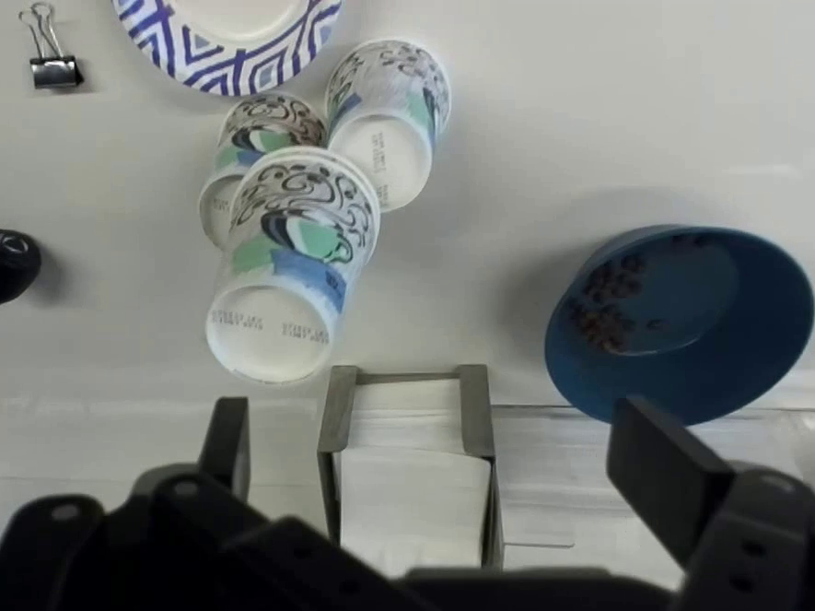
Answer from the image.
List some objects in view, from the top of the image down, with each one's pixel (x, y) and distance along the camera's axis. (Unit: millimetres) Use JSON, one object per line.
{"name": "patterned paper plate", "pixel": [201, 50], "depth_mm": 458}
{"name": "black binder clip", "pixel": [52, 69], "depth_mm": 486}
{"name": "patterned paper cup", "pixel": [389, 101], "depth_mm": 380}
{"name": "patterned paper cup", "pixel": [261, 124], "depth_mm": 447}
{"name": "patterned paper cup", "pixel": [306, 227], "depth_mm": 328}
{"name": "blue bowl", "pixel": [699, 323], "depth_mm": 544}
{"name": "gray napkin holder", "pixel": [476, 426], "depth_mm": 552}
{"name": "white paper napkin", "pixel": [411, 497], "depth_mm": 563}

